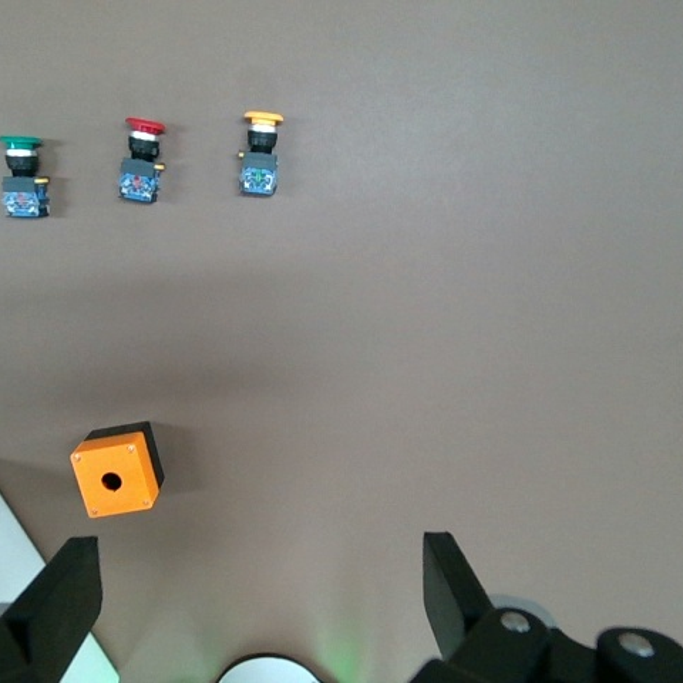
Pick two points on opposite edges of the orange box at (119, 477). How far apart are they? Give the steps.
Actual size ≈ 9.2 cm
Opposite edges: (109, 429), (126, 511)
Size in the image = √((126 - 109)² + (511 - 429)²) = 84 px
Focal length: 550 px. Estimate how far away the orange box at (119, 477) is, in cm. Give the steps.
Distance = focal length · actual size / size in the image = 550 · 9.2 / 84 = 60.2 cm
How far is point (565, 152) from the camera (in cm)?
56.3
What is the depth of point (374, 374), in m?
0.622
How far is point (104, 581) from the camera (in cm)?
68.7
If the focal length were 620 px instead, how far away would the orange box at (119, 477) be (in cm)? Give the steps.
Distance = focal length · actual size / size in the image = 620 · 9.2 / 84 = 67.9 cm
